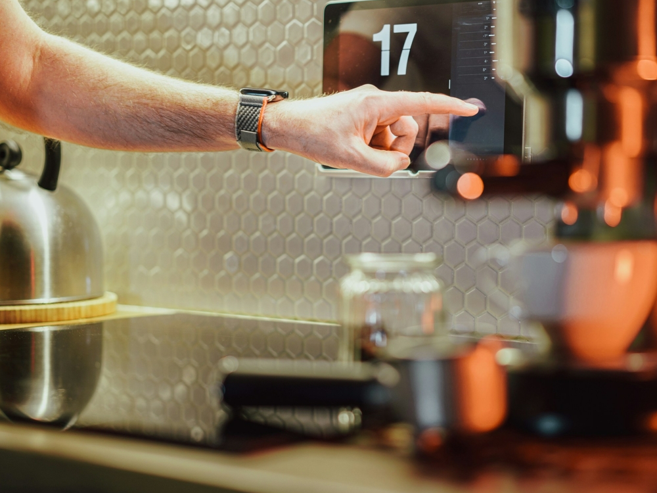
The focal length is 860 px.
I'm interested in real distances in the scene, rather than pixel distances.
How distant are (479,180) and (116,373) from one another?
50 cm

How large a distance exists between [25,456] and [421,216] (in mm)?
757

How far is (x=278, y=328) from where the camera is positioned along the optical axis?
1281 millimetres

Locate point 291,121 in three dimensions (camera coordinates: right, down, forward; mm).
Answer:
(-49, -166, 1157)

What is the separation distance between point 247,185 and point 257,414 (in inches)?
30.1

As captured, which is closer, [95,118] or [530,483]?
[530,483]

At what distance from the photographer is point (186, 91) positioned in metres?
1.25

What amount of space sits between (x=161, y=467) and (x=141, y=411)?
182mm

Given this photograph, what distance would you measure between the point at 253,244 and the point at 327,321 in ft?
0.62

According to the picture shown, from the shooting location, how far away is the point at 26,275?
4.51ft

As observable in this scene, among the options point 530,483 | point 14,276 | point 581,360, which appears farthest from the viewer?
point 14,276

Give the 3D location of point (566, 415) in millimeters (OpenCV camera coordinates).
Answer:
(173, 123, 619)

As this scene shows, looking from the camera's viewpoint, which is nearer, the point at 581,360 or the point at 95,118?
the point at 581,360

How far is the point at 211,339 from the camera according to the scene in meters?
1.17

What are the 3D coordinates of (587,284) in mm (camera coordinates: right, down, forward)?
(193, 29, 629)

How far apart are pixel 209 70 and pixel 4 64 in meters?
0.32

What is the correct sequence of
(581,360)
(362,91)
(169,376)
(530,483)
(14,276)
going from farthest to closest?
(14,276) > (362,91) > (169,376) > (581,360) > (530,483)

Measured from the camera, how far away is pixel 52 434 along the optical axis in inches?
26.0

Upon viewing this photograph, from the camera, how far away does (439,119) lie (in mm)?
1231

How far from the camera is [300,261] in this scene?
1.39 m

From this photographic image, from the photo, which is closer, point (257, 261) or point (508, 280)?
point (508, 280)

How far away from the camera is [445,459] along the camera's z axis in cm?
57

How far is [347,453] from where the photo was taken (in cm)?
59
